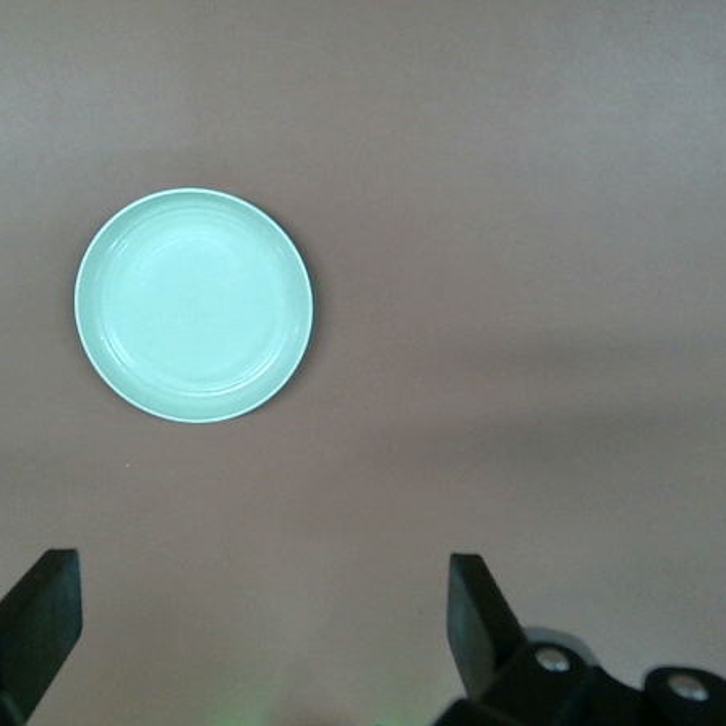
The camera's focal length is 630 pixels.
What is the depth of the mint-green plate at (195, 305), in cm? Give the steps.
Real size ≈ 20.1 cm
Edge pixels: (73, 306), (313, 306)
Size in the image = 313 - 73 = 240 px
Distance = focal length · real size / size in the image = 630 · 20.1 / 240 = 52.8 cm
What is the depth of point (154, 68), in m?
0.510
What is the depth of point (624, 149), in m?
0.528
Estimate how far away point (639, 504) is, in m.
0.594
